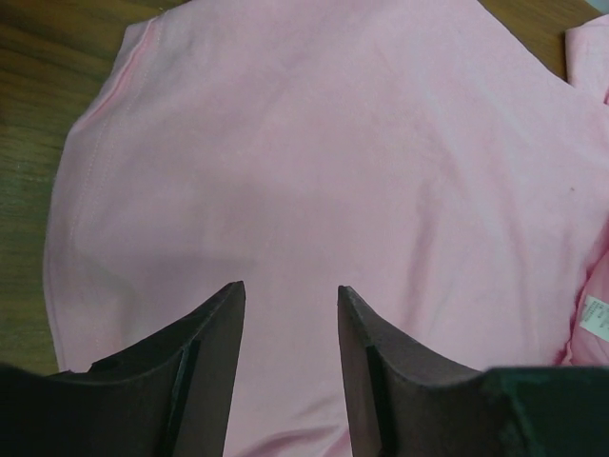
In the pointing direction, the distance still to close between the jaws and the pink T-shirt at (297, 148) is 10.7 cm.
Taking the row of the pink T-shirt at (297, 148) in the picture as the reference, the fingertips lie below it.
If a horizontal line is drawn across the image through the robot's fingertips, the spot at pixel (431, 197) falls above it.
